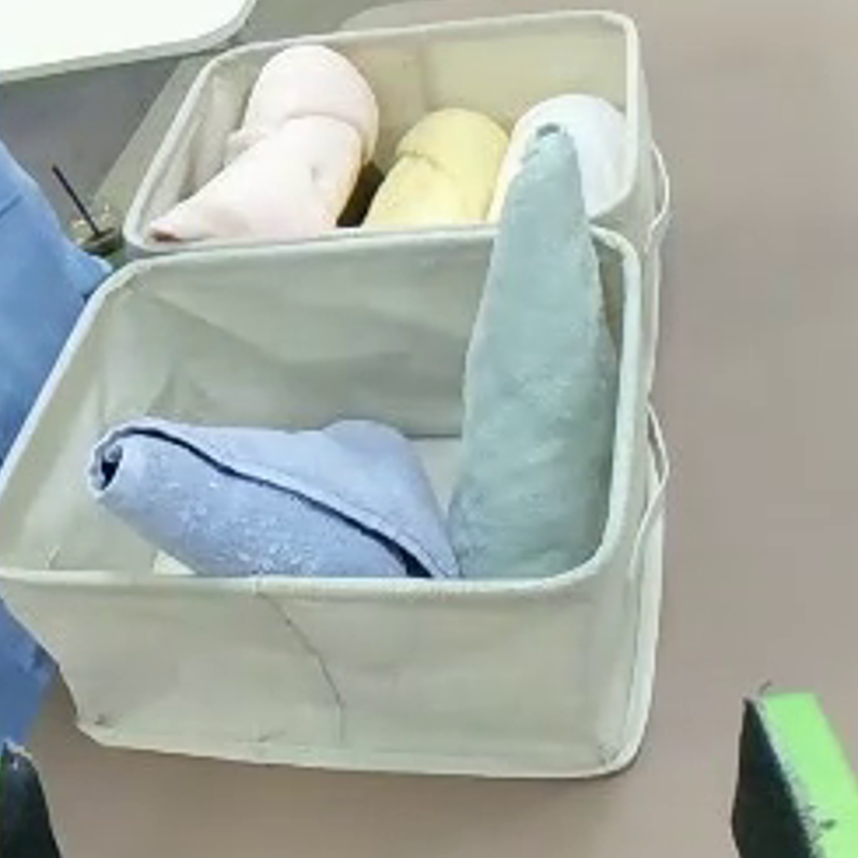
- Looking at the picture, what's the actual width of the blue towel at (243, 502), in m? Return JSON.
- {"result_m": 0.062}
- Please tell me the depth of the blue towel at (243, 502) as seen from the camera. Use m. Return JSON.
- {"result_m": 0.497}
